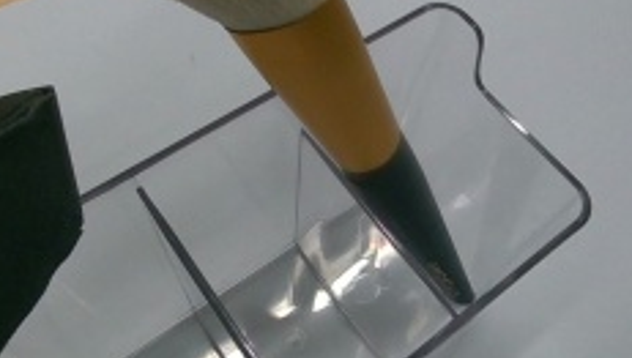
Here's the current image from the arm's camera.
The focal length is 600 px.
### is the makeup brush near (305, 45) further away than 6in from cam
no

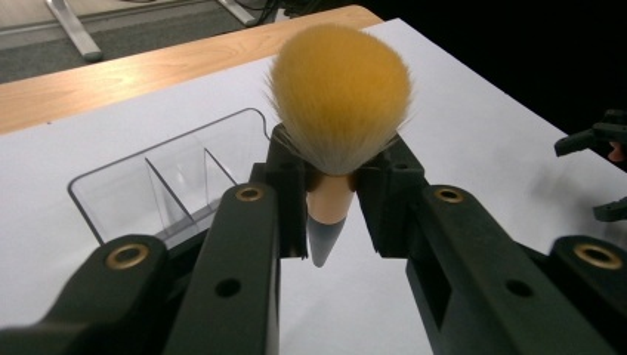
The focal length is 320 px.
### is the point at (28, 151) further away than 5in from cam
yes

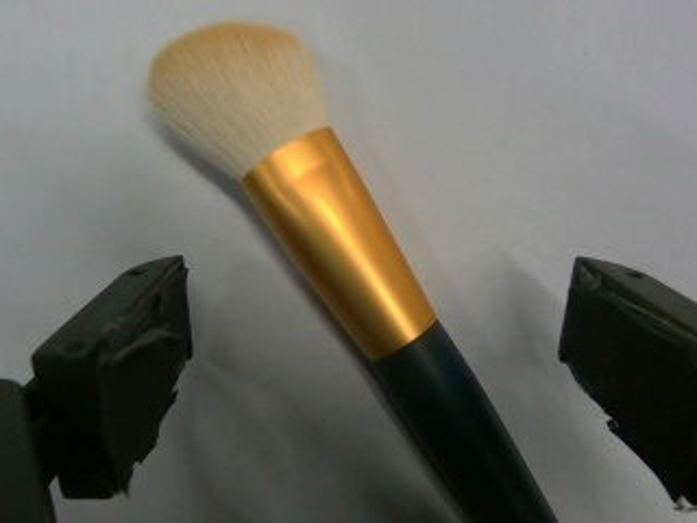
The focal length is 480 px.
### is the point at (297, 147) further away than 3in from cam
yes

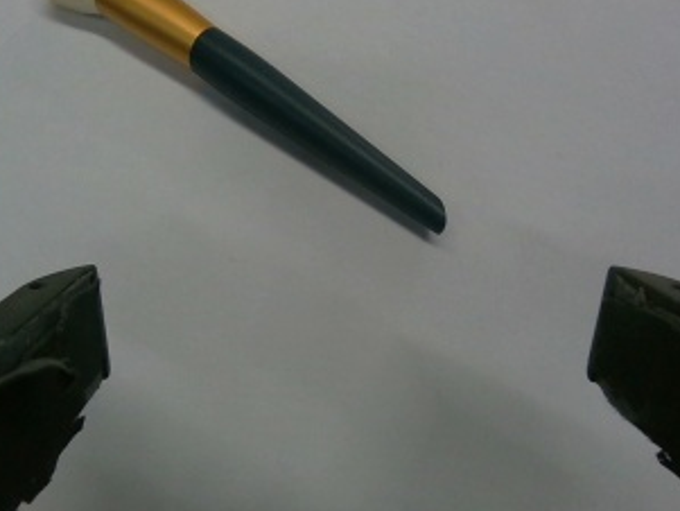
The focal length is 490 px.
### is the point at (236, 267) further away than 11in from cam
no

